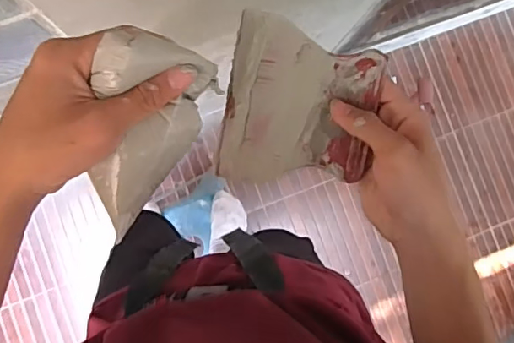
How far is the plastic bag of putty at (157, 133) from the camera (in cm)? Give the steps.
Edge pixels: (194, 51), (116, 240)
Actual size: about 12.6 cm
Size in the image = sqrt((194 - 116)^2 + (240 - 51)^2) = 204 px
Focal length: about 500 px
Distance from the camera = focal length * actual size / size in the image = 500 * 12.6 / 204 = 30.9 cm
